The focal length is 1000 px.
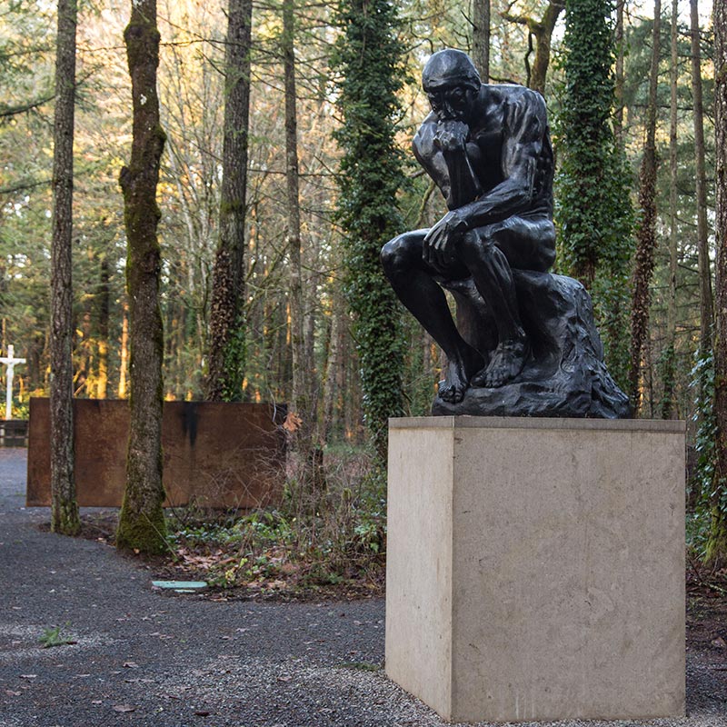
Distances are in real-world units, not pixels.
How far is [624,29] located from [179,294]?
43.5 ft

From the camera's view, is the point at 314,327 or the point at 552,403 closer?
the point at 552,403

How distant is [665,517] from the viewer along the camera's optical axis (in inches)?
201

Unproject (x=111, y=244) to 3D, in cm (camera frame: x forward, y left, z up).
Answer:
(2945, 745, 351)

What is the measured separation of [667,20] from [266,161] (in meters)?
10.1

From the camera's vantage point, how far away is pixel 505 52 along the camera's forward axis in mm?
23391

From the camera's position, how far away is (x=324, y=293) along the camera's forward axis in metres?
32.5

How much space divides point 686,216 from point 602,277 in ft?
46.0

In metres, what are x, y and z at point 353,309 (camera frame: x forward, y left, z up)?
(17.31, 0.18, 0.94)

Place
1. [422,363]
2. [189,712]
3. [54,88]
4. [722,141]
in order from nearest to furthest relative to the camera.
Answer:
1. [189,712]
2. [722,141]
3. [54,88]
4. [422,363]

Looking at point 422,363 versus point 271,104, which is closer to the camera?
point 271,104

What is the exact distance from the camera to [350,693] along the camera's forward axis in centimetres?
538

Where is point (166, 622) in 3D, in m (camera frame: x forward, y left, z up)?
(7.89, 1.56, -2.05)

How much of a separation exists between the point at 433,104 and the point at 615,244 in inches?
407

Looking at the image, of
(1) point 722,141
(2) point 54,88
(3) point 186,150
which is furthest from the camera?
(3) point 186,150

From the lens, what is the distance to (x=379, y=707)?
511cm

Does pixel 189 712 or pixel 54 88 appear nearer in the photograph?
pixel 189 712

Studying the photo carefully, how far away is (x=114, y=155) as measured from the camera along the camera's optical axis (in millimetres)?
24078

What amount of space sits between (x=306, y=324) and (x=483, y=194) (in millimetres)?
23988

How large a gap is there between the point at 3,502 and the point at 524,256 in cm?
1377

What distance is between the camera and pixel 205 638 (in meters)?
7.24

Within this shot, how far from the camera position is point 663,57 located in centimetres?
2286

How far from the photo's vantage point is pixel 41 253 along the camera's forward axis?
3319 centimetres
